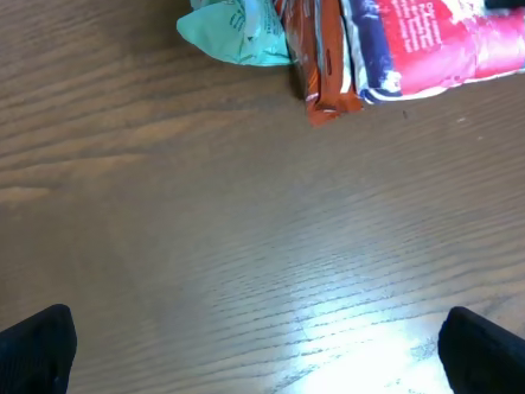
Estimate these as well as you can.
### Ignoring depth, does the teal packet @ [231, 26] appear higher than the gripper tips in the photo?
Yep.

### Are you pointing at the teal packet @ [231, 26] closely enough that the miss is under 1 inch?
Nope.

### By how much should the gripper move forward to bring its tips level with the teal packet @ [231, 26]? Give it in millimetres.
173

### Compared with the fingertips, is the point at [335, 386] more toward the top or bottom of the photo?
Bottom.

